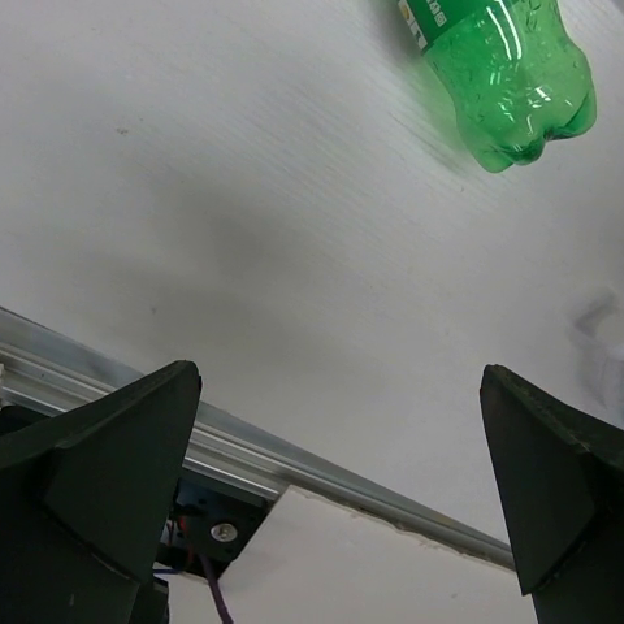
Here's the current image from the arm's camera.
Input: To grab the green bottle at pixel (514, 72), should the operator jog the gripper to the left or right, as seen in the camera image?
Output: right
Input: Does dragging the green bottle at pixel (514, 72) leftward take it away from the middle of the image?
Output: no
